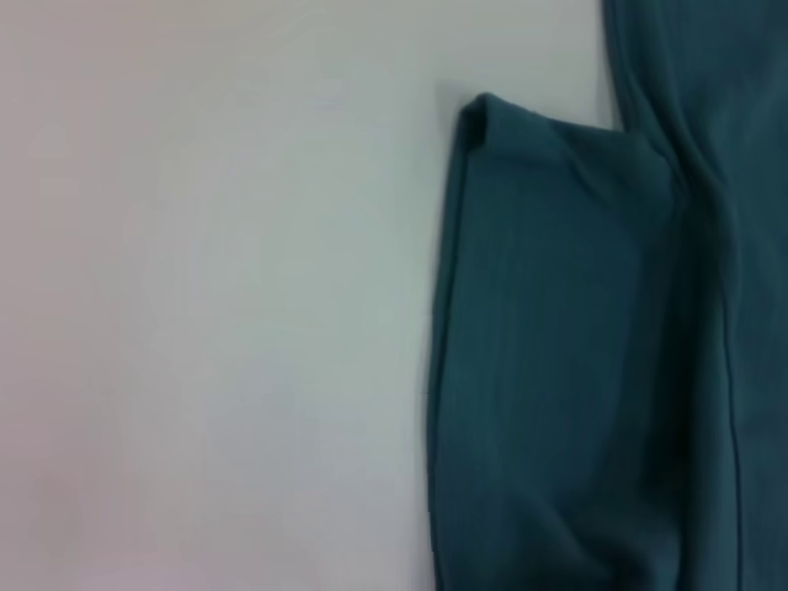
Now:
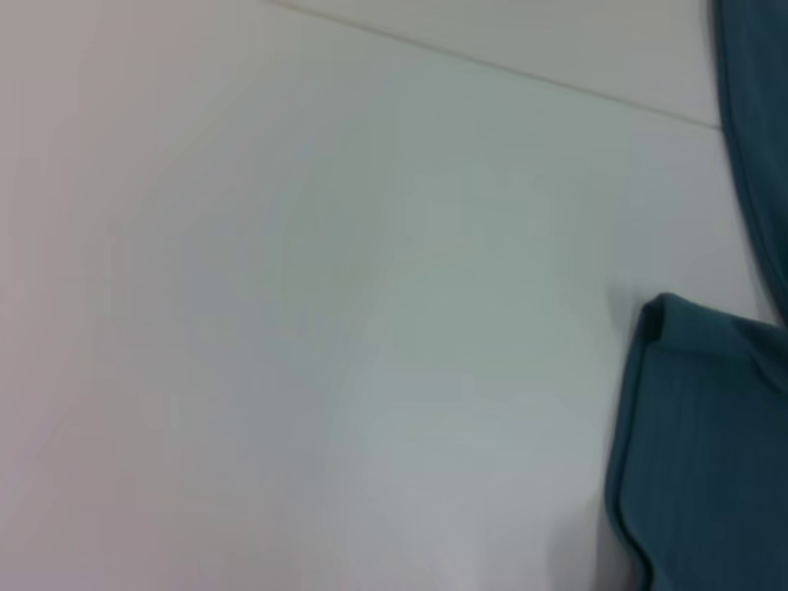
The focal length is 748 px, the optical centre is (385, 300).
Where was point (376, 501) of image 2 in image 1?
[144, 214]
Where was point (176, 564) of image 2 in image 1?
out of view
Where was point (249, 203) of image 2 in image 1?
out of view
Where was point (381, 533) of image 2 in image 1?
[145, 248]
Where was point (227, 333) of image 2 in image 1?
out of view
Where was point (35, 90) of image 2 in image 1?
out of view
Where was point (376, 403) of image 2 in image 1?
[159, 107]
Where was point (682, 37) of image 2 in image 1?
out of view
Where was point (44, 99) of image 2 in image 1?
out of view
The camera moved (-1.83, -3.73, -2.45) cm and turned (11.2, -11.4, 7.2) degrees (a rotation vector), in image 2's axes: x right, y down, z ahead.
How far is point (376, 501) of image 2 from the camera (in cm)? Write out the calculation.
In image 1: (144, 214)
Lens distortion: small
Corrected for the turn = (144, 214) rotated by (-11.2, 11.4, -7.2) degrees = (301, 382)
Disparity in y = 382 − 501 = -119 px
Pixels from centre = 382 − 300 = 82 px
Depth = (focal length × move down − pixels from centre × move ahead) / disparity = (748 × (-3.73) − 82 × (-2.45)) / (-119) = (-2790.04 − (-200.9)) / (-119) = -2589.14 / (-119) = 21.8 cm
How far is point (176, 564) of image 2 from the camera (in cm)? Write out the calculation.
In image 1: out of view, so can't triangulate
Estimated depth ≈ 19.7 cm
